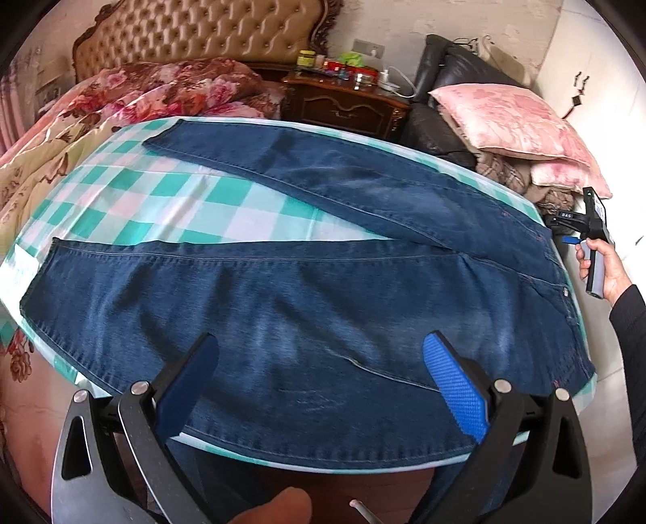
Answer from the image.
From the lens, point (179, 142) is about 41.1 cm away.
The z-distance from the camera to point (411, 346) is 23.4 cm.
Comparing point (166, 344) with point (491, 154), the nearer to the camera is point (166, 344).
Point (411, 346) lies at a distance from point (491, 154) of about 75.4 cm.
